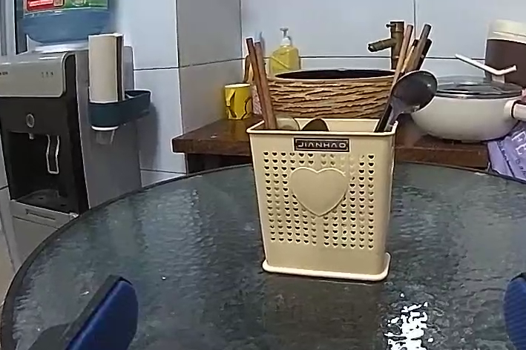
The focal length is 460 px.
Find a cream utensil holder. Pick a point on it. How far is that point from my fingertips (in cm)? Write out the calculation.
Where the fingertips would meet: at (322, 270), depth ≈ 12.9 cm
Cream utensil holder: at (325, 185), depth ≈ 44.2 cm
Ahead = object depth - fingertip depth = 44.2 - 12.9 = 31.3 cm
Right of the fingertips ≈ 0.6 cm
Down from the fingertips ≈ 0.3 cm
Total distance = sqrt(ahead^2 + right^2 + down^2) = sqrt(31.3^2 + 0.6^2 + 0.3^2) = 31.3 cm
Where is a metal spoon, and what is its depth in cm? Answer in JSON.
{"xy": [415, 89], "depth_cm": 44.6}
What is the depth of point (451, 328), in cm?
36.8
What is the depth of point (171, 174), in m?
1.28
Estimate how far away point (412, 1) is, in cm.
138.9
